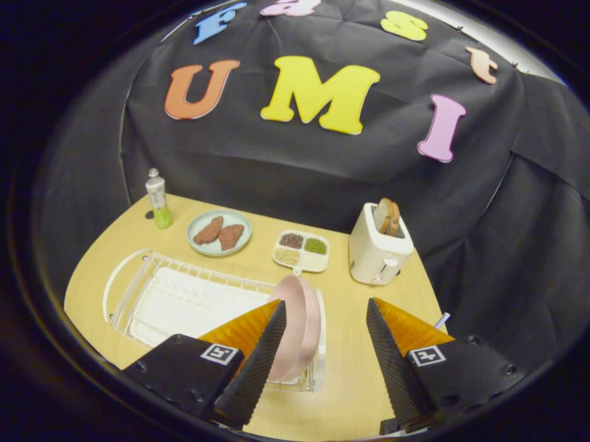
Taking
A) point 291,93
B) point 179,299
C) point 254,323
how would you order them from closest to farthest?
point 254,323 < point 179,299 < point 291,93

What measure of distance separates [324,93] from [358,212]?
52.4 cm

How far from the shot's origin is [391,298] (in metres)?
0.464

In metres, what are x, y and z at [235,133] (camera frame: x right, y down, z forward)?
(-0.220, -0.345, 0.606)

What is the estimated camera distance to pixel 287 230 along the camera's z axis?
0.660 metres

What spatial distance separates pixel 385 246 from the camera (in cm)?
42.1

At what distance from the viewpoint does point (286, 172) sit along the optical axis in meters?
0.682

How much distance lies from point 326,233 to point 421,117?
605mm

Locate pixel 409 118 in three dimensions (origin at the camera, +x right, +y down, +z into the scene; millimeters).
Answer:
(367, -413, 506)

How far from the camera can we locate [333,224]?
0.791 metres

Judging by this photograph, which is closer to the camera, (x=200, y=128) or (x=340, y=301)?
(x=340, y=301)

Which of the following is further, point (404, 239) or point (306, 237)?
point (306, 237)

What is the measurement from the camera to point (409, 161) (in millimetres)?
595

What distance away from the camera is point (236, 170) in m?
0.691

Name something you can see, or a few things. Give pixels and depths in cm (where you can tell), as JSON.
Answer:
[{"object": "table", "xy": [356, 374]}, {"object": "square black-and-white coded marker", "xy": [220, 353], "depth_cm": 6.6}, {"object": "bottle", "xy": [157, 198]}, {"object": "toaster", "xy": [377, 252], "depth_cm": 43.1}]

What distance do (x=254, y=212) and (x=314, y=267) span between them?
1.279 feet

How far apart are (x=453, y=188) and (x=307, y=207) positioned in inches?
24.34

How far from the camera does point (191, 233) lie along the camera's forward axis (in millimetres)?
571
